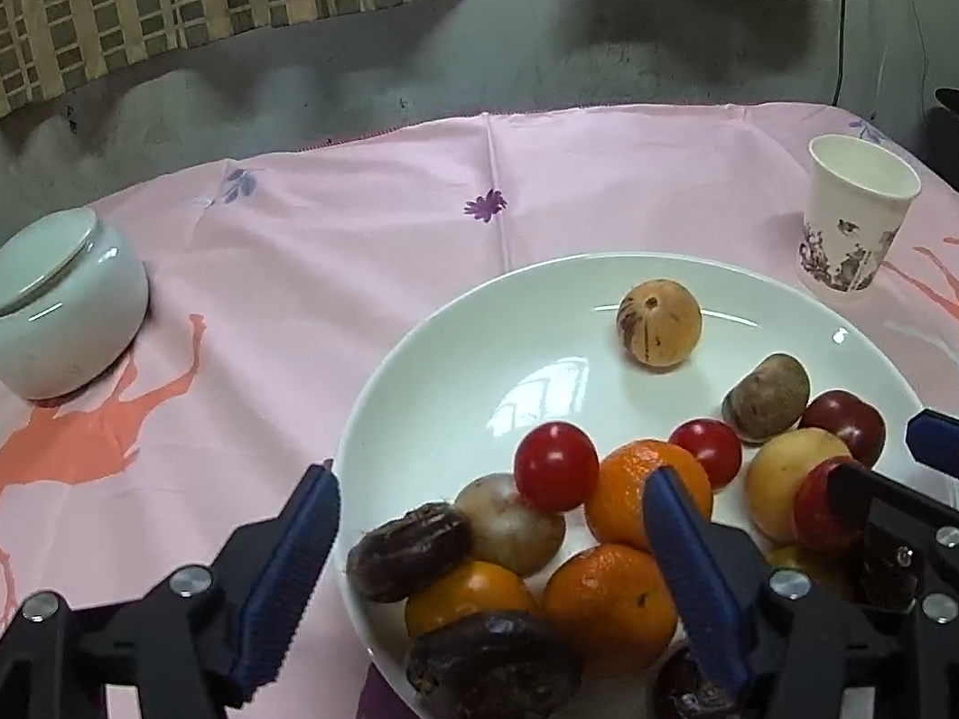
**Question:** 60 mm of clearance, enough for the red tomato near (556, 462)? Return a boolean.
**Answer:** true

**Question:** Which is at a greater distance from the camera, the white plate or the dark wrinkled fruit near (410, 552)? Reply in plain English.
**Answer:** The white plate, I'd say.

**Question:** When you look at this picture and think about how far things are from the camera, which would you say is nearer, the paper cup or the red tomato near (556, 462)? Reply in plain English.
**Answer:** The red tomato is nearer.

